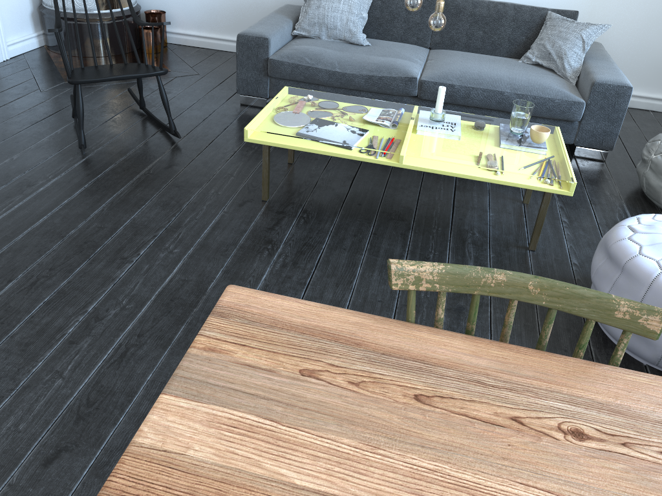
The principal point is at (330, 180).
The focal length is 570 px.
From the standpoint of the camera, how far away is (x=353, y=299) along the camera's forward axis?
216cm

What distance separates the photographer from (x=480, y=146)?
1201 centimetres

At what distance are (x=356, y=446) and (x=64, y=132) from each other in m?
2.98

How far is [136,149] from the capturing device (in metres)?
3.13

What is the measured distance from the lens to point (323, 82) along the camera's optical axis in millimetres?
3560

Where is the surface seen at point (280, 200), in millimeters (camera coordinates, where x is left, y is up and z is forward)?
(245, -98, 2751)

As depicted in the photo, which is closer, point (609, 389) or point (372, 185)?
point (609, 389)

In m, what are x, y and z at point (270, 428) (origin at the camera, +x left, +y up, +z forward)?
(0.09, -0.35, 0.81)

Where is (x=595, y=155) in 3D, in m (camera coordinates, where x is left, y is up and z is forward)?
(-1.59, 0.15, 3.42)

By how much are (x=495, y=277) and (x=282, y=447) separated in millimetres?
466

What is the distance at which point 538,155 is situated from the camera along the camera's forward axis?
11.8 meters

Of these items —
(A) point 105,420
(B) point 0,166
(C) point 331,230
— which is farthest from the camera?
(B) point 0,166

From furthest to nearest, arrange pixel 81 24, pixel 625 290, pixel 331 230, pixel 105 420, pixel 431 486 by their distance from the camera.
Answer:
pixel 81 24 > pixel 331 230 > pixel 625 290 > pixel 105 420 > pixel 431 486

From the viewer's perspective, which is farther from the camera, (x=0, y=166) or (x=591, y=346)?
(x=0, y=166)

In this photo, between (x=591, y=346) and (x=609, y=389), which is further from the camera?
(x=591, y=346)

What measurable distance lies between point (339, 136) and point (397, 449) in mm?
11219

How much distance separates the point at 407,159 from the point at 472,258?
51 cm

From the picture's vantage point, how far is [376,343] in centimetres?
97

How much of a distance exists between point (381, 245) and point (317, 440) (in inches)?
67.2

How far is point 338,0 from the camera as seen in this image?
151 inches

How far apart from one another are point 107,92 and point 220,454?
138 inches

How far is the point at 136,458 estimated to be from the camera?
757mm

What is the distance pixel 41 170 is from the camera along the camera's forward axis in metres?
2.85
